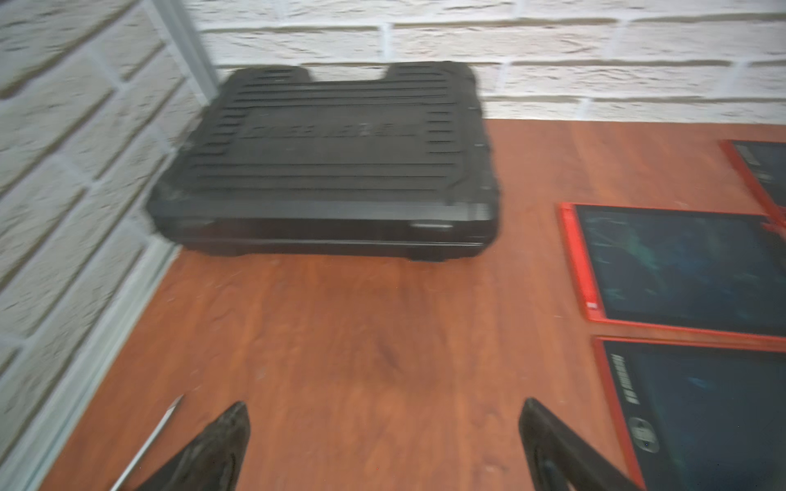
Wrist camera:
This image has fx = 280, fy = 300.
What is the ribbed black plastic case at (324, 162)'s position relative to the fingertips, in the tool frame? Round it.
Left: 3 inches / up: 1 inch / forward: 9 inches.

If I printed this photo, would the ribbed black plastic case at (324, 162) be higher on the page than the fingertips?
Yes.

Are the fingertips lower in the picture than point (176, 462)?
No.

